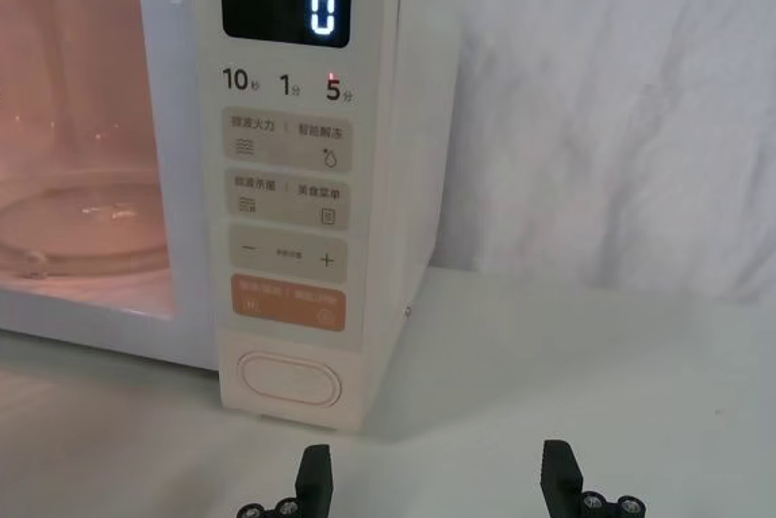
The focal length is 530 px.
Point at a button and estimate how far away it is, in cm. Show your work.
Position in the image: (292, 383)
Opposite edges: (237, 370), (341, 387)
Span in the image = sqrt((341 - 237)^2 + (387 - 370)^2) = 105 px
True span: about 5.7 cm
Depth = focal length * true span / span in the image = 530 * 5.7 / 105 = 28.8 cm
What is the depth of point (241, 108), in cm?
22.3
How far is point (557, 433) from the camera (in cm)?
32.7
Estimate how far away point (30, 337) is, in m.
0.35
